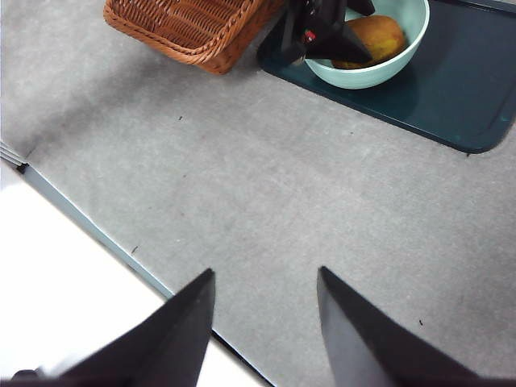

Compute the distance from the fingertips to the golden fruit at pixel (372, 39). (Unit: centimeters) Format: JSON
{"estimate_cm": 29.0}
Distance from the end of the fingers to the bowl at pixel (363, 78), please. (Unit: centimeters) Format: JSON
{"estimate_cm": 25.7}
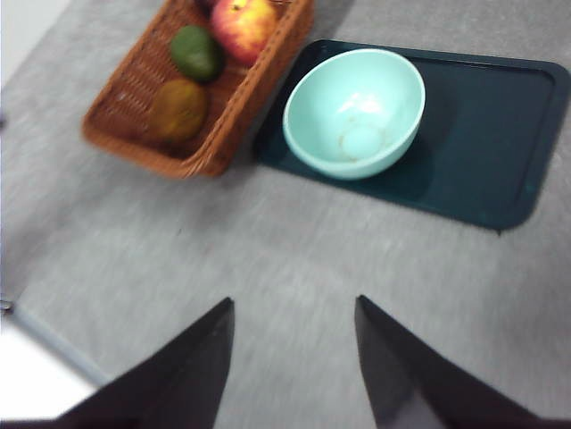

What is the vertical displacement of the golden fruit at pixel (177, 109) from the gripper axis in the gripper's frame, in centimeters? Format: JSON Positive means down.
{"down_cm": -1.8}
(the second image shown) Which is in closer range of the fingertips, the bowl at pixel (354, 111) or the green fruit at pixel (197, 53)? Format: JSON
{"estimate": "bowl"}
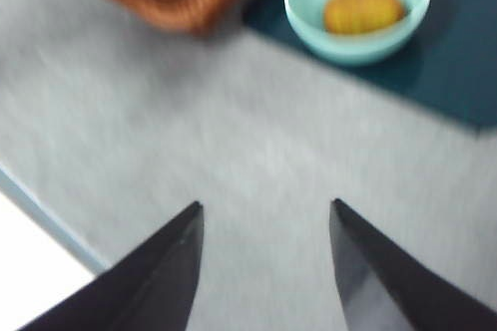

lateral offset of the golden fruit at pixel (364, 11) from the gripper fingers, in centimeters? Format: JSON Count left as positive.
{"left_cm": -8.4}
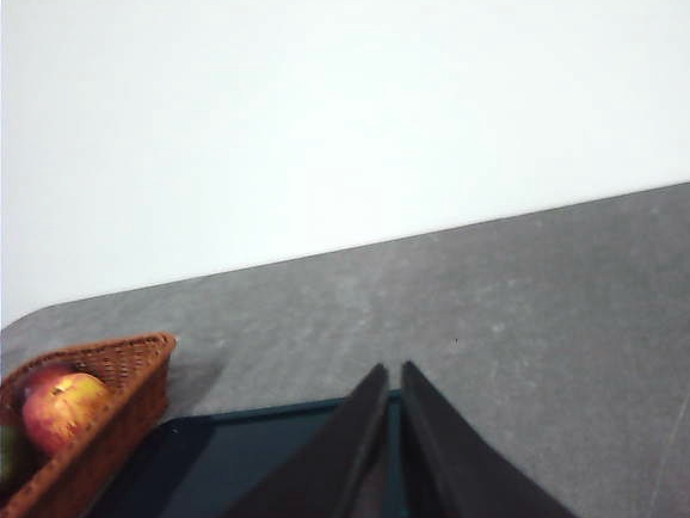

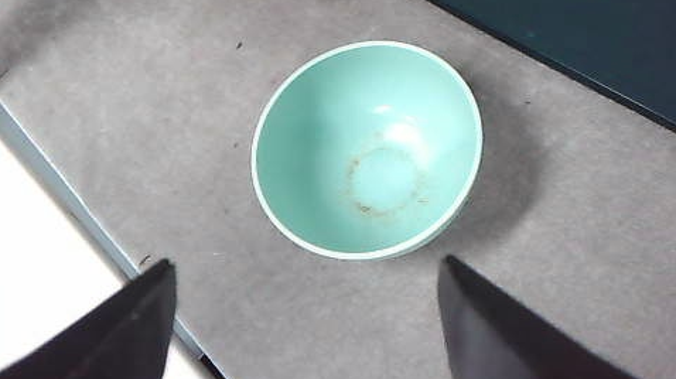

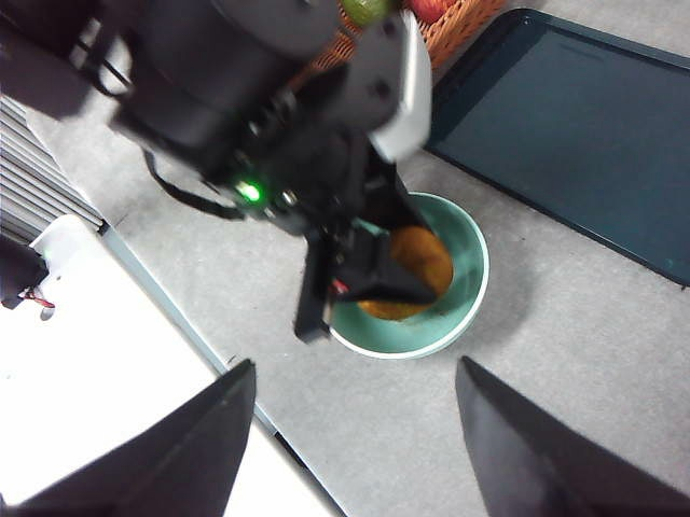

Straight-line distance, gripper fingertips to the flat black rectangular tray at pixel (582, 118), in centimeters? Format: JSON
{"estimate_cm": 34.7}
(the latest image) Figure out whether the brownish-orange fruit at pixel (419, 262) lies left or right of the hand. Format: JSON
{"estimate": "right"}
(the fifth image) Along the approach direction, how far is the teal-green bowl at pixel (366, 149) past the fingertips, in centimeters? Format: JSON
{"estimate_cm": 24.6}
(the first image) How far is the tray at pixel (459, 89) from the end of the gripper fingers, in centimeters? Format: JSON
{"estimate_cm": 31.1}
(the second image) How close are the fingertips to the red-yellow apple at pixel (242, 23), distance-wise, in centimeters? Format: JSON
{"estimate_cm": 37.5}
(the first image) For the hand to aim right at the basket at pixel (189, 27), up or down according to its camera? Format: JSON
{"estimate": "up"}
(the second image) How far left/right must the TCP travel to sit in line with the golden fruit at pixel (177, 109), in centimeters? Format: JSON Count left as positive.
{"left_cm": 12.7}
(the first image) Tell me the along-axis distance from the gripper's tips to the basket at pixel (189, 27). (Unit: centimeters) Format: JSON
{"estimate_cm": 41.2}
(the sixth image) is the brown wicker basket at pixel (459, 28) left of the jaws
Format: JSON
{"estimate": false}
